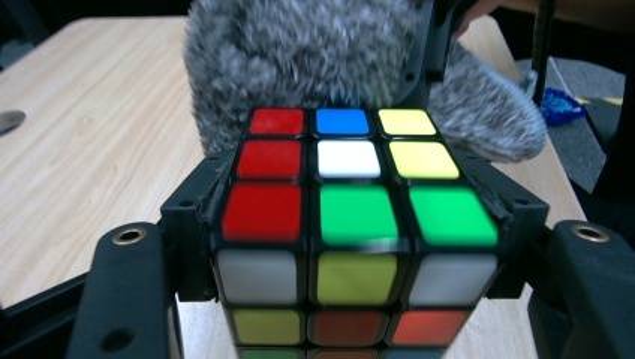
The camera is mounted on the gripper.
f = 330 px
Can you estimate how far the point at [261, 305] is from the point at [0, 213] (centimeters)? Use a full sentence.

The distance from the point at [0, 213] to the point at [261, 305] is 29.7cm.

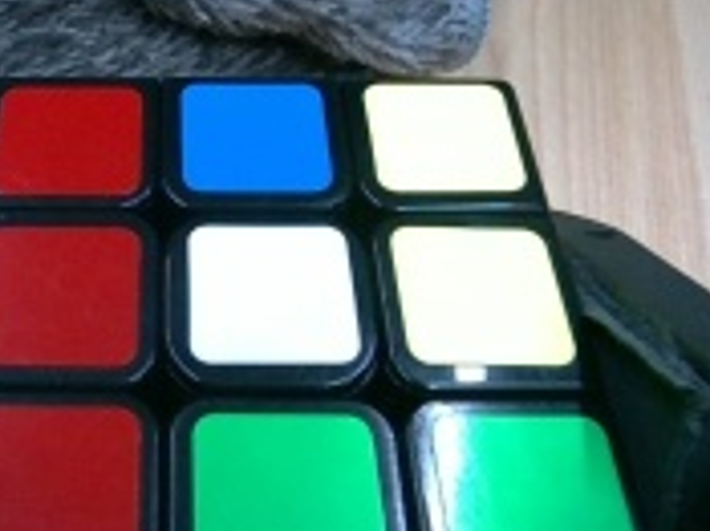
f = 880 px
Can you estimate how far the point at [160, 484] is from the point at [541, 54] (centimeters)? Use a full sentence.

The distance from the point at [541, 54] to the point at [160, 484] is 14.7cm.

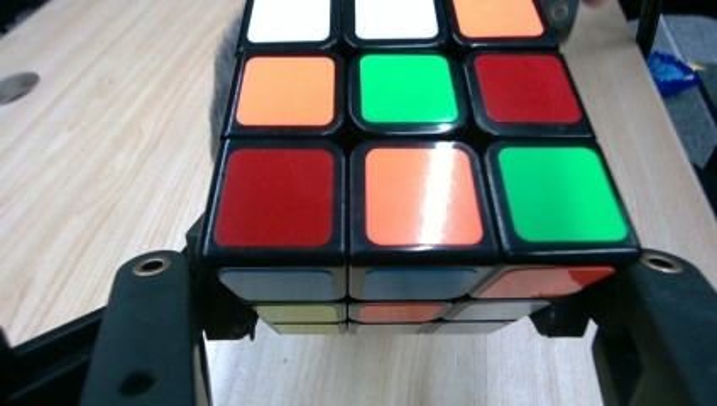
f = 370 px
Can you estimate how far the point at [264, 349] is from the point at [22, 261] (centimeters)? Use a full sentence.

The distance from the point at [22, 261] to the point at [264, 349] is 16.2cm.

